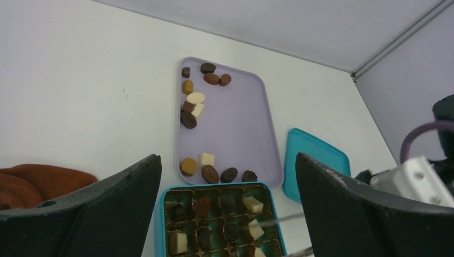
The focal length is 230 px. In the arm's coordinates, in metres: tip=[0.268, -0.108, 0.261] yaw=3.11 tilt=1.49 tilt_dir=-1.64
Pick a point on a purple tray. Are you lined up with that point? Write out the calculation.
Purple tray: pixel (232, 134)
Spot straight below the gripper: (166, 222)
Gap right in the image ≈ 0.118 m
Gap up in the image ≈ 0.196 m
Image right, in the arm's axes = (cos(yaw), sin(yaw)) = (cos(3.11), sin(3.11)) = (-1.000, 0.032)
Image up, in the arm's axes = (-sin(yaw), cos(yaw)) = (-0.032, -1.000)
Move = gap right × image right + gap up × image up = 0.118 × (-1.000, 0.032) + 0.196 × (-0.032, -1.000) = (-0.124, -0.192) m
New position = tip + move = (0.268, -0.108) + (-0.124, -0.192) = (0.144, -0.300) m
Length of the move = √((-0.124)² + (-0.192)²) = 0.229 m
Lined up (within 0.02 m)? 0.229 ≥ 0.02, so no
